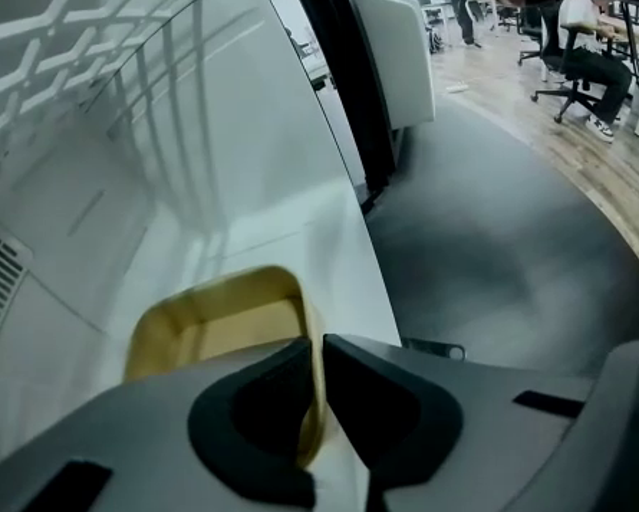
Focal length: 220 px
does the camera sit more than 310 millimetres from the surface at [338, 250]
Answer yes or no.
No.
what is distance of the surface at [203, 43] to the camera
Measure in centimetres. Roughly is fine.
It's roughly 10 centimetres from the lens.
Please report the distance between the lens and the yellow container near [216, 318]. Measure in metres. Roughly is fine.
Its depth is about 0.16 metres.
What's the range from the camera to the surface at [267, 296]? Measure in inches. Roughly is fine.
6 inches.
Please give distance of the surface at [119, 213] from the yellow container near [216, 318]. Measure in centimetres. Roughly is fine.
Close to 15 centimetres.
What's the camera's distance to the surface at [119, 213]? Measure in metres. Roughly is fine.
Roughly 0.17 metres.
